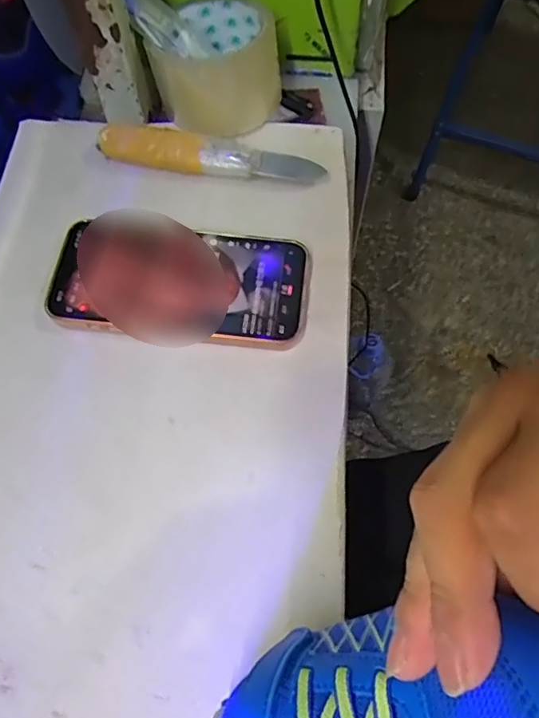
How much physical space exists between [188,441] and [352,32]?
1.148 feet

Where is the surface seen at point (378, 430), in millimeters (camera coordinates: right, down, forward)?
(211, 139, 1061)

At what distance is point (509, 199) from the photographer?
4.159 ft

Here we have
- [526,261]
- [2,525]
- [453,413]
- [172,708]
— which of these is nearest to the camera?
[172,708]

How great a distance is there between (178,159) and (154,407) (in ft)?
0.601

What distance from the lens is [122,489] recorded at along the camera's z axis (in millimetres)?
318

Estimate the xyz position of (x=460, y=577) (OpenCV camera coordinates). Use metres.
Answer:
(0.051, 0.058, 0.144)

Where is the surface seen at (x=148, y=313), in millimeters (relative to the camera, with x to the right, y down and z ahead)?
(-76, -28, 347)

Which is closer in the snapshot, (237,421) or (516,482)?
(516,482)

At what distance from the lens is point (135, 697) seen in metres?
0.277

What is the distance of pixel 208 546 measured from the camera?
30.6 centimetres

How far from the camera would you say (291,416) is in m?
0.334

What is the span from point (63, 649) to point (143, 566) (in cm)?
5.5

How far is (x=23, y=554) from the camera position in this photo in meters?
0.303

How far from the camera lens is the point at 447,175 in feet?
4.314

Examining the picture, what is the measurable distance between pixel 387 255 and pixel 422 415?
0.392 m

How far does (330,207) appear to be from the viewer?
1.305 feet

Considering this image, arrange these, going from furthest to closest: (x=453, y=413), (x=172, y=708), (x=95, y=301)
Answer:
(x=453, y=413) > (x=95, y=301) > (x=172, y=708)

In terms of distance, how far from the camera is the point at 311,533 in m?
0.307

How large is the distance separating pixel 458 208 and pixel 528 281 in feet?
0.753

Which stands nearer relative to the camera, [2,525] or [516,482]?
[516,482]

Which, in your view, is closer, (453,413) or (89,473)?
(89,473)

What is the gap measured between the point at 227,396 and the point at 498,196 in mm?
1163
